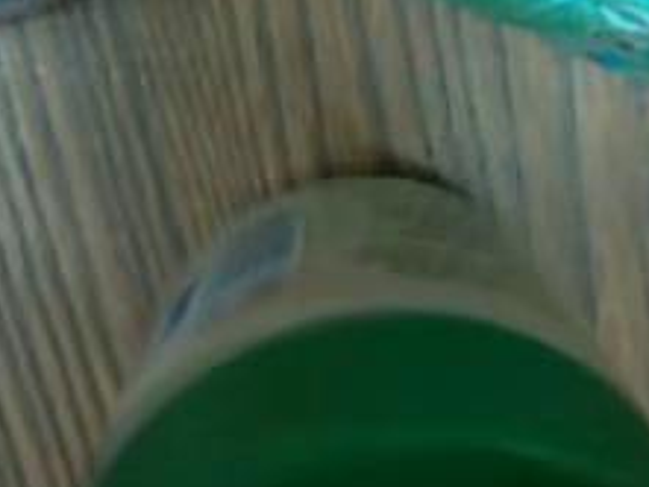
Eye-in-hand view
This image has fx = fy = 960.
From the camera's point of view, is the spot at x=597, y=13 more than 8 cm away? (Y/N) Y.
Guess how far the spot at x=491, y=101 is from the lens. 15.2 cm.
Need depth of the spot at x=383, y=151 from the camera. 15.3 cm.
Out of the spot at x=212, y=95 and the spot at x=421, y=473, which is closer in? The spot at x=421, y=473.
How far into the scene is the spot at x=77, y=89, counting from the camera? 14.6 cm.
Depth to the spot at x=509, y=110, please. 15.2 cm.
